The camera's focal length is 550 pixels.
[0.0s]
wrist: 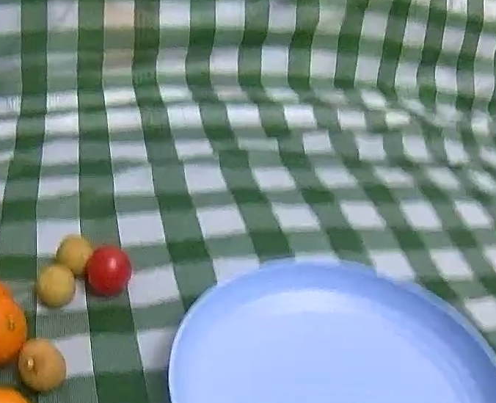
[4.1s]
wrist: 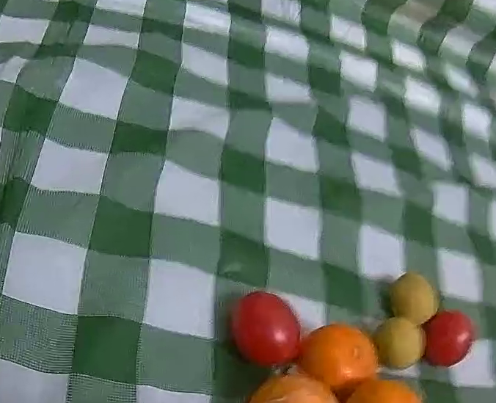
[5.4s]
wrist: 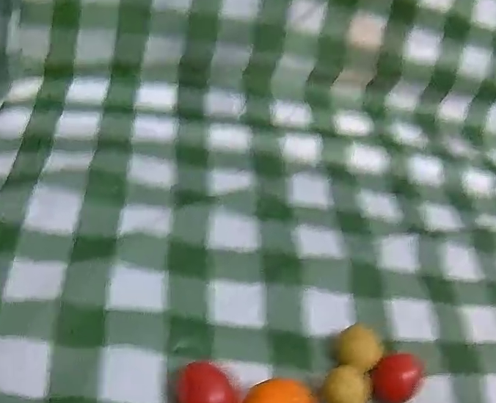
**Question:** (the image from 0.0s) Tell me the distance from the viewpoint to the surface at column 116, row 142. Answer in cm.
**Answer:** Roughly 50.1 cm

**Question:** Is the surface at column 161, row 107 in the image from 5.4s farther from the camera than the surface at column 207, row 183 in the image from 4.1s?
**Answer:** Yes

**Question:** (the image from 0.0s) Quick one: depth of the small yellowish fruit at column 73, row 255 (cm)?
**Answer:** Roughly 34.8 cm

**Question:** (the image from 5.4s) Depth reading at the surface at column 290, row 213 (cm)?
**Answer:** Roughly 39.9 cm

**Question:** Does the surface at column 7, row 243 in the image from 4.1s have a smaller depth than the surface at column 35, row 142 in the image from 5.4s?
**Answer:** Yes

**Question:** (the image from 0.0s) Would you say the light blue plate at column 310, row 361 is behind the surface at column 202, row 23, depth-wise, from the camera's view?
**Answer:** No

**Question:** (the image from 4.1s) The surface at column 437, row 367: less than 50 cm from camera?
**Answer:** Yes

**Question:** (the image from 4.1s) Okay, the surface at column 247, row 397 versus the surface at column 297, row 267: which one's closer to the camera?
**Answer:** The surface at column 247, row 397

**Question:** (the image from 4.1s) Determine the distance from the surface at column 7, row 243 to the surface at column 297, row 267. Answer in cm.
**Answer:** Roughly 14.4 cm

